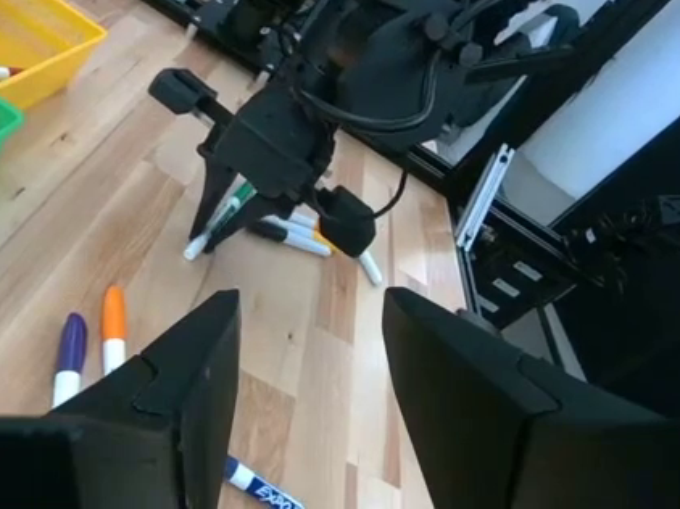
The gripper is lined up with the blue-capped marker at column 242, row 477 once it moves 25 millimeters left and 172 millimeters down.
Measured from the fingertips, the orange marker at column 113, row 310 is 230 millimeters away.
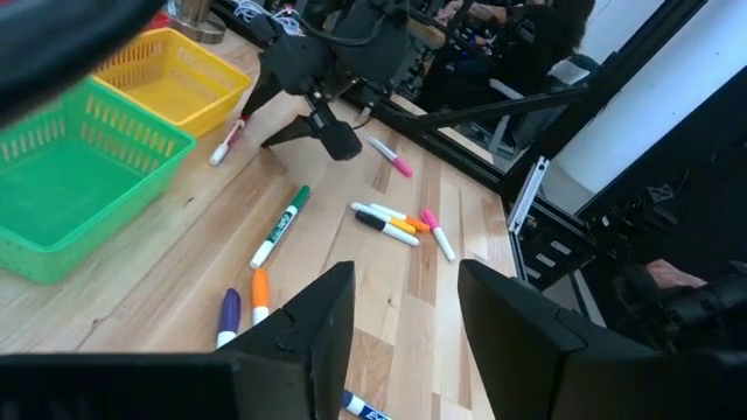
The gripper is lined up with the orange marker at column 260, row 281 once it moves 106 millimeters left and 105 millimeters down.
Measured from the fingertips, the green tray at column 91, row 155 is 339 millimeters away.
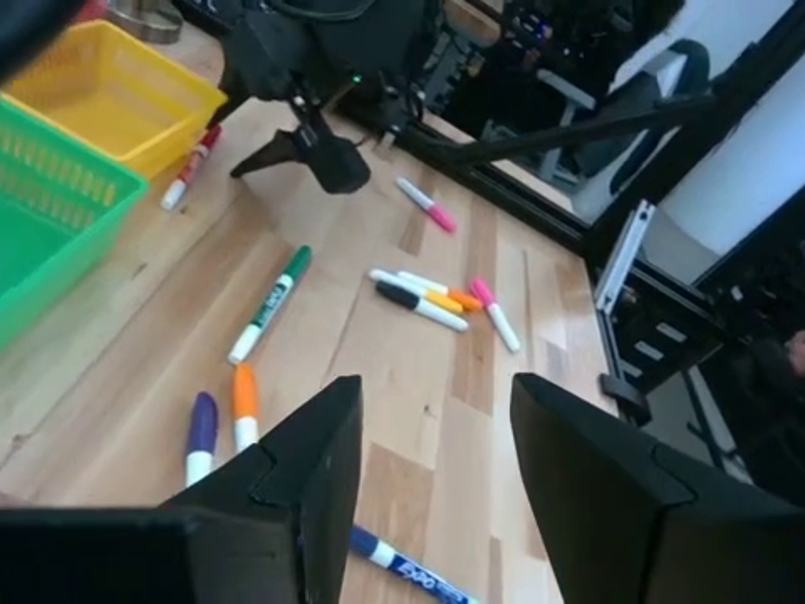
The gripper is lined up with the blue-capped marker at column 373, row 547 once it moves 21 millimeters left and 163 millimeters down.
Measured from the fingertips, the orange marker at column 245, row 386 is 229 millimeters away.
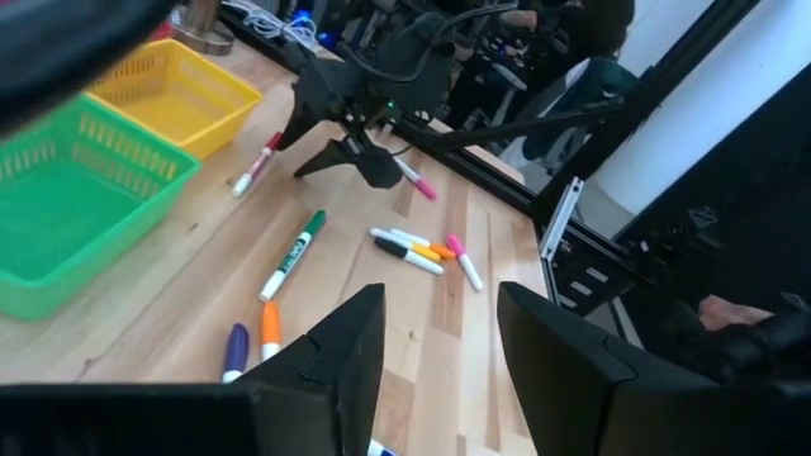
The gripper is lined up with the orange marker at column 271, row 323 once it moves 113 millimeters left and 115 millimeters down.
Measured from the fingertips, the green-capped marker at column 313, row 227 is 320 millimeters away.
